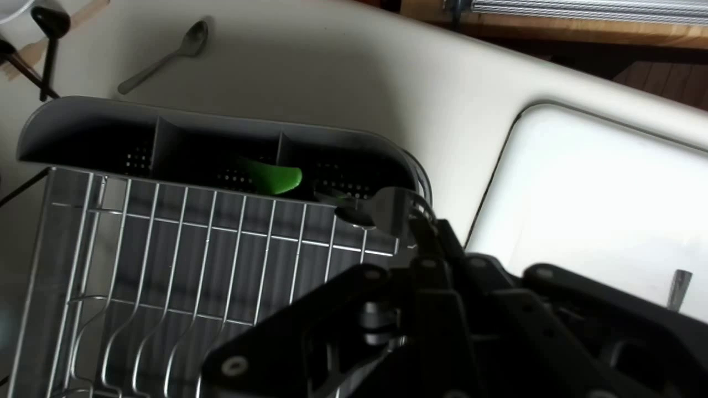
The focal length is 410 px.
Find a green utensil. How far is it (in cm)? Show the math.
Location: (279, 178)
Endpoints: (265, 194), (270, 164)
Span in pixels = √((270 − 265)² + (194 − 164)²) = 30 px
Physical span ≈ 2.2 cm
Depth = focal length × physical span ÷ span in pixels = 410 × 2.2 ÷ 30 = 30.1 cm
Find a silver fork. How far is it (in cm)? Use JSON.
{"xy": [394, 207], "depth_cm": 20.8}
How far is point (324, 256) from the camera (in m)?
0.387
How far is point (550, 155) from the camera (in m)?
0.401
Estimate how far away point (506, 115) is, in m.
0.419
